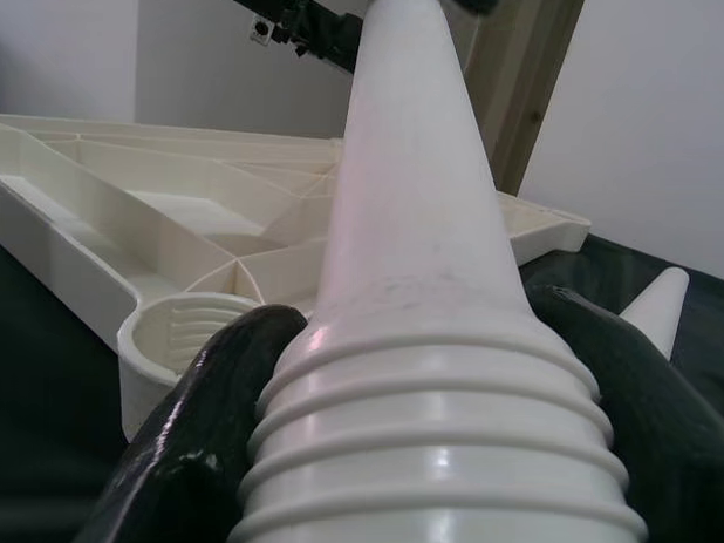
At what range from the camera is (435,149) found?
0.088 m

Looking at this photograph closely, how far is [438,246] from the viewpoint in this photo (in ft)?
0.230

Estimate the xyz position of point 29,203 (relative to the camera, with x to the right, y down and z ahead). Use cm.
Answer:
(-15.7, -3.2, 22.3)

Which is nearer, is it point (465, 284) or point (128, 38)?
point (465, 284)

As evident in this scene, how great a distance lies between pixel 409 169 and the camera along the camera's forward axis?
3.26 inches

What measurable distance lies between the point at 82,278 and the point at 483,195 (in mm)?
178

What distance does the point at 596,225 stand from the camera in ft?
1.813

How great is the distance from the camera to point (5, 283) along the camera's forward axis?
224 millimetres

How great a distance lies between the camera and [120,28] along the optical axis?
83.6 centimetres

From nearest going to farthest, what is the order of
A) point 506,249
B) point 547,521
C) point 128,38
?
point 547,521 < point 506,249 < point 128,38

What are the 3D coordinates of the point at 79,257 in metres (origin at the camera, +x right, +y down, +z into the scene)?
(-0.117, -0.006, 0.196)

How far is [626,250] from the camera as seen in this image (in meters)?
0.533

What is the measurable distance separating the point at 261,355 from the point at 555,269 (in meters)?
0.440

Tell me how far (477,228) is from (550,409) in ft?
0.097

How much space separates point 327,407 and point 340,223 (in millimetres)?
34

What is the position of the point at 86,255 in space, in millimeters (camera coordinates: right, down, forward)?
(-111, -7, 190)

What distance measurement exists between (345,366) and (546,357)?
0.086 feet

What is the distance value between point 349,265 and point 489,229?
0.024m

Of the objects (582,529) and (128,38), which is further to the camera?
(128,38)

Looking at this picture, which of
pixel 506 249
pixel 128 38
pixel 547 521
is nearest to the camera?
pixel 547 521

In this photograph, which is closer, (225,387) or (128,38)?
(225,387)

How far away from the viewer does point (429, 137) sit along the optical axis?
91 mm

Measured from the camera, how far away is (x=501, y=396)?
2.38 inches
